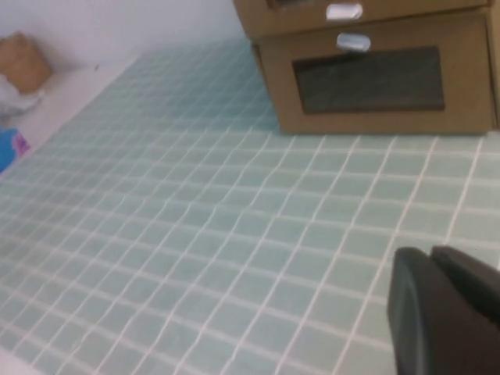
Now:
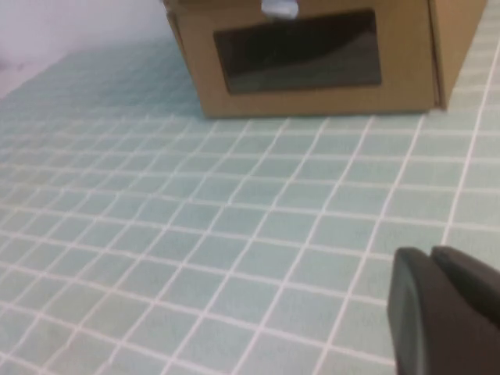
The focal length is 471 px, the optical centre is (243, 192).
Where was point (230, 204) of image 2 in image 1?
[314, 220]
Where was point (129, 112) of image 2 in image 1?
[210, 124]
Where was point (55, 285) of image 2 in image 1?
[178, 289]
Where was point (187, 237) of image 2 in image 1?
[280, 250]
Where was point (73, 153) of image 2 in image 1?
[168, 165]
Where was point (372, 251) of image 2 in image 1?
hidden
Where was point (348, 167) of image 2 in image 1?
[416, 188]
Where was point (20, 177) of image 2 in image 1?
[126, 188]
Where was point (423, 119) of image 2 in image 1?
[482, 141]
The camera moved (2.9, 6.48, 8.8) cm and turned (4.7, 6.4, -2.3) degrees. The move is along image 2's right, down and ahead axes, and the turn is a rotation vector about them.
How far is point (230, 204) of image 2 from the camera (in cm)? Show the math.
Match in image 1: (314, 220)
Lens distortion: small
Corrected for the turn = (314, 220) rotated by (-4.7, -6.4, 2.3) degrees = (259, 260)
Shift in y = 260 − 204 = 56 px
Pixels from centre = 260 − 192 = 68 px
Depth = (focal length × move down − pixels from centre × move ahead) ÷ shift = (471 × 6.48 − 68 × 8.8) ÷ 56 = (3052.08 − 598.4) ÷ 56 = 2453.68 ÷ 56 = 43.8 cm
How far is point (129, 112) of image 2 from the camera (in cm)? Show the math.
Match in image 1: (210, 124)
Lens distortion: small
Corrected for the turn = (210, 124) rotated by (-4.7, -6.4, 2.3) degrees = (159, 160)
Shift in y = 160 − 112 = 48 px
Pixels from centre = 160 − 192 = -32 px
Depth = (focal length × move down − pixels from centre × move ahead) ÷ shift = (471 × 6.48 − (-32) × 8.8) ÷ 48 = (3052.08 − (-281.6)) ÷ 48 = 3333.68 ÷ 48 = 69.5 cm
